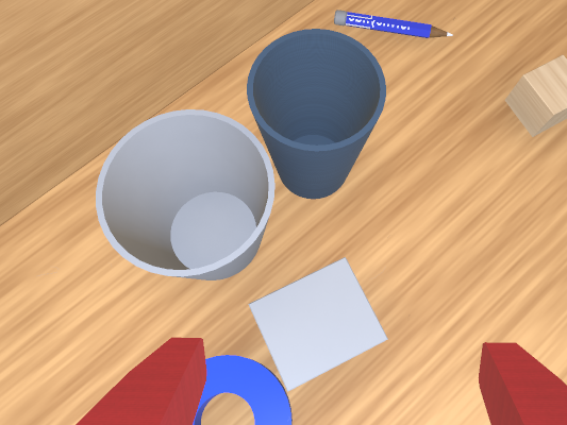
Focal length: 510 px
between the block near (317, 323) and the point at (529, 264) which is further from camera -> Ranking the block near (317, 323) and the point at (529, 264) by depth, the farther comes out as the point at (529, 264).
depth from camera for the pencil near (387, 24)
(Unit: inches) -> The pencil near (387, 24) is at a depth of 14.2 inches.
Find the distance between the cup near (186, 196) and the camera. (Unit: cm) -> Relative to the camera, the cup near (186, 196) sits at a depth of 32.6 centimetres.
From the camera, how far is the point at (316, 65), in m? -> The point at (316, 65) has a depth from the camera of 0.277 metres.
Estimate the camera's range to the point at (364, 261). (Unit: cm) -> The distance between the lens and the point at (364, 261) is 31.9 centimetres.
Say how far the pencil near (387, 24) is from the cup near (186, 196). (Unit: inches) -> The distance from the pencil near (387, 24) to the cup near (186, 196) is 7.3 inches.
